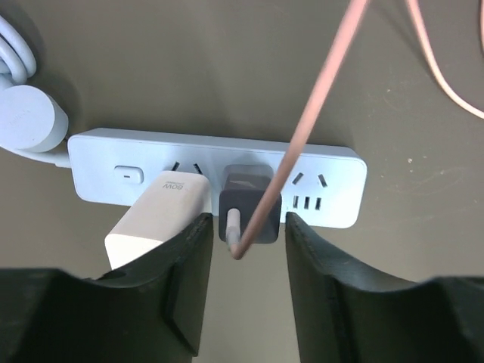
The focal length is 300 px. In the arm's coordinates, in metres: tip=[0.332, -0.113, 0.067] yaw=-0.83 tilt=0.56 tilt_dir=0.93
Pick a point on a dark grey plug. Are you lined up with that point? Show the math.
Dark grey plug: at (246, 184)
Where the gripper would land: (247, 219)
Offset right in the image ≈ 0.001 m
Offset up in the image ≈ 0.022 m
Image right, in the arm's axes = (cos(yaw), sin(yaw)) = (cos(-0.83), sin(-0.83)) = (0.675, -0.738)
Image up, in the arm's axes = (-sin(yaw), cos(yaw)) = (0.738, 0.675)
Move = offset right * image right + offset up * image up = 0.001 * (0.675, -0.738) + 0.022 * (0.738, 0.675) = (0.017, 0.014) m
New position = tip + move = (0.332, -0.113) + (0.017, 0.014) = (0.349, -0.099) m
Length of the move = sqrt(0.017^2 + 0.014^2) = 0.022 m
Lined up (within 0.02 m)? 0.022 >= 0.02, so no
